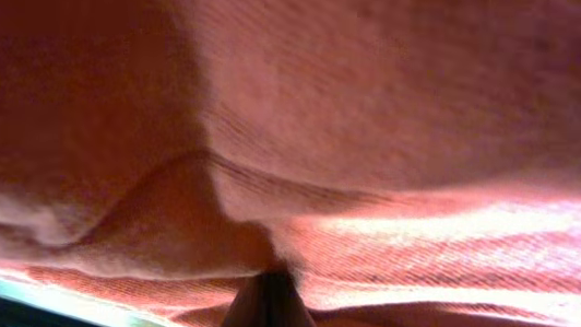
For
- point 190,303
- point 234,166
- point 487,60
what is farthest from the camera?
point 190,303

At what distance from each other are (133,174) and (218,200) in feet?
0.064

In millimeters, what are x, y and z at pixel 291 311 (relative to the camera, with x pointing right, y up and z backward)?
(0, -29, -70)

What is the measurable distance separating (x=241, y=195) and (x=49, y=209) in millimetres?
45

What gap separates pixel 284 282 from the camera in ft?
0.279

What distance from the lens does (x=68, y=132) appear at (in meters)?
0.066

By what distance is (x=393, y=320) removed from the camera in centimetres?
11.4

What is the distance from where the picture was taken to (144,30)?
0.053m

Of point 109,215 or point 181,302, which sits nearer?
point 109,215

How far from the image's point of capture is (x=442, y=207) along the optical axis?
7.1 centimetres

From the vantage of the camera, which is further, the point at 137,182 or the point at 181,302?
the point at 181,302

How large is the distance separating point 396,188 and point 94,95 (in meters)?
0.057

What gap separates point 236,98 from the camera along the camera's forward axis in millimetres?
60

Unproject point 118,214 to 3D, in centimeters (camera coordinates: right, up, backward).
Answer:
(-4.1, -1.2, -8.2)

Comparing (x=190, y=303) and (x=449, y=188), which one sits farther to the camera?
(x=190, y=303)

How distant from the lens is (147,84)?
0.198ft

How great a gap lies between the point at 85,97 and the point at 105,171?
18mm

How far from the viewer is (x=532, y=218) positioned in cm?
7.3

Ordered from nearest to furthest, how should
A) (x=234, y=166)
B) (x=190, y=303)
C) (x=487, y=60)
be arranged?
1. (x=487, y=60)
2. (x=234, y=166)
3. (x=190, y=303)

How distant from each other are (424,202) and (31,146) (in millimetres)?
78

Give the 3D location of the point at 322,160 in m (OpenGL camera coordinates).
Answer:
(0.006, 0.001, -0.064)

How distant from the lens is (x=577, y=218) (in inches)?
2.79

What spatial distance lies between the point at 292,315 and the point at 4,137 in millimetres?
66
